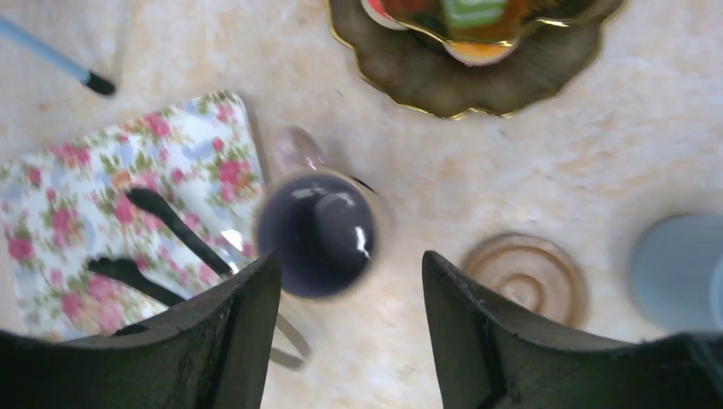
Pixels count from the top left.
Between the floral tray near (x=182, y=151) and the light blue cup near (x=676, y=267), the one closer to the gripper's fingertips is the light blue cup.
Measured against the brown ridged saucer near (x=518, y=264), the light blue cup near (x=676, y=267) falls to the right in the image.
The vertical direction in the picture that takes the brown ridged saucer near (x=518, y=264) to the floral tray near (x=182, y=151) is up.
